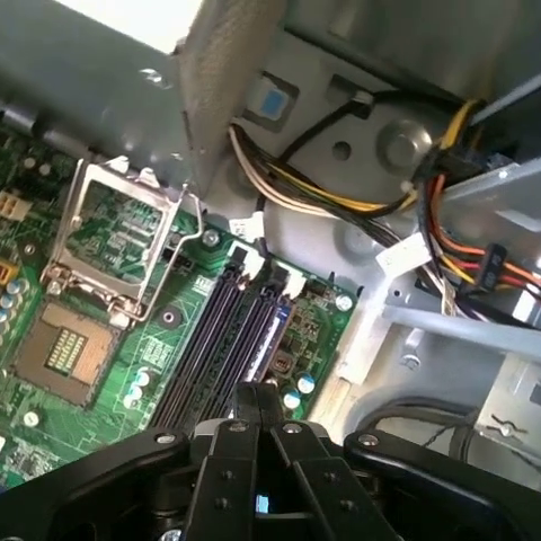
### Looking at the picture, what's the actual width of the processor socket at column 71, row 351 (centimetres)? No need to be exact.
It measures about 4 centimetres.

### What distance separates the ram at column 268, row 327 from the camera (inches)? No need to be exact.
It's 8 inches away.

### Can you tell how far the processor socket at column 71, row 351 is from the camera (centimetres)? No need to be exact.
22 centimetres or so.

